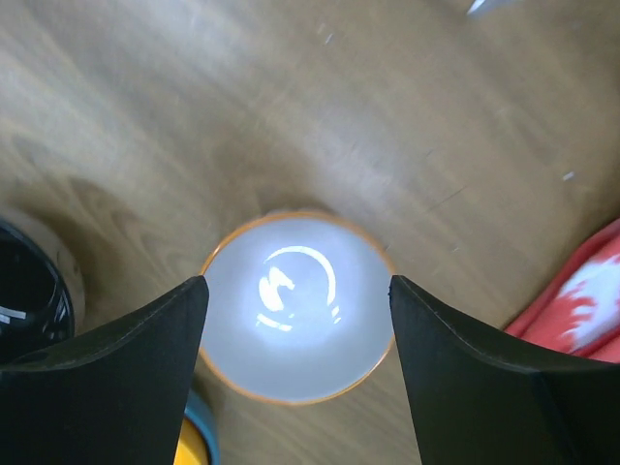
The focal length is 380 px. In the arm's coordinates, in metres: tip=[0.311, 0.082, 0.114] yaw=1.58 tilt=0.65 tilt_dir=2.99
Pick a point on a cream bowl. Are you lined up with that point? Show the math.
Cream bowl: pixel (295, 310)
Spot straight below the gripper: (287, 238)
Gap right in the picture ≈ 0.005 m
Gap up in the picture ≈ -0.052 m
Picture right, in the arm's axes = (cos(yaw), sin(yaw)) = (cos(1.58), sin(1.58)) = (-0.009, 1.000)
Picture up, in the arm's axes = (-sin(yaw), cos(yaw)) = (-1.000, -0.009)
Move = gap right × picture right + gap up × picture up = 0.005 × (-0.009, 1.000) + (-0.052) × (-1.000, -0.009) = (0.052, 0.005) m
New position = tip + move = (0.311, 0.082) + (0.052, 0.005) = (0.363, 0.087) m
Distance to move = √(0.052² + 0.005²) = 0.052 m
Lined up (within 0.02 m)? 0.052 ≥ 0.02, so no
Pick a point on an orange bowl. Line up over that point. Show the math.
Orange bowl: pixel (189, 450)
Spot straight below the gripper: (287, 238)
Gap right in the picture ≈ -0.059 m
Gap up in the picture ≈ -0.108 m
Picture right, in the arm's axes = (cos(yaw), sin(yaw)) = (cos(1.58), sin(1.58)) = (-0.009, 1.000)
Picture up, in the arm's axes = (-sin(yaw), cos(yaw)) = (-1.000, -0.009)
Move = gap right × picture right + gap up × picture up = -0.059 × (-0.009, 1.000) + (-0.108) × (-1.000, -0.009) = (0.109, -0.058) m
New position = tip + move = (0.311, 0.082) + (0.109, -0.058) = (0.420, 0.024) m
Distance to move = √(0.109² + (-0.058)²) = 0.123 m
Already lined up (within 0.02 m)? 0.123 ≥ 0.02, so no
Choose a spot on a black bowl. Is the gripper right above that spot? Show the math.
Black bowl: pixel (29, 291)
Spot straight below the gripper: (287, 238)
Gap right in the picture ≈ -0.152 m
Gap up in the picture ≈ -0.028 m
Picture right, in the arm's axes = (cos(yaw), sin(yaw)) = (cos(1.58), sin(1.58)) = (-0.009, 1.000)
Picture up, in the arm's axes = (-sin(yaw), cos(yaw)) = (-1.000, -0.009)
Move = gap right × picture right + gap up × picture up = -0.152 × (-0.009, 1.000) + (-0.028) × (-1.000, -0.009) = (0.029, -0.152) m
New position = tip + move = (0.311, 0.082) + (0.029, -0.152) = (0.340, -0.070) m
Distance to move = √(0.029² + (-0.152)²) = 0.155 m
Lined up (within 0.02 m)? 0.155 ≥ 0.02, so no
